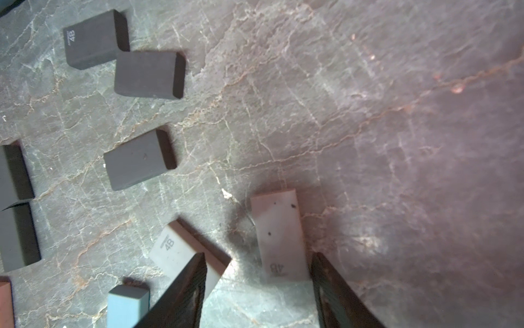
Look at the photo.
How long is it, the grey-and-white block at (150,73)?
=> 4.6 cm
To grasp the pale eraser at (275,211), what opening width is needed?
=> 2.5 cm
How long is the black eraser at (95,39) in reality?
=> 4.7 cm
Taking depth into account, what's the distance between the black eraser at (95,39) and the grey-and-white block at (150,73)?
=> 5.0 cm
